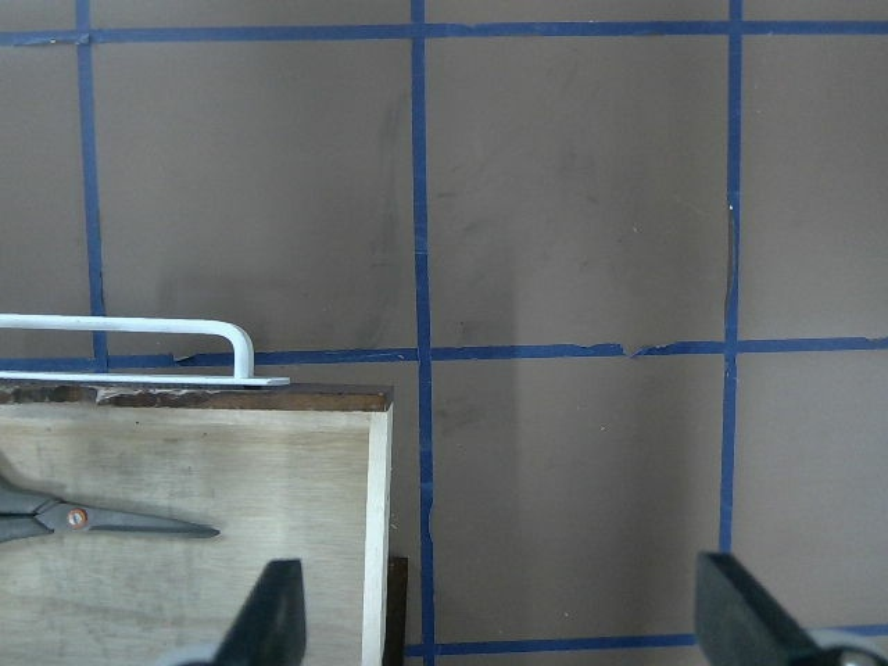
The left/right displacement of the scissors located at <29, 512> relative to the tool tip is 245 millimeters to the left.
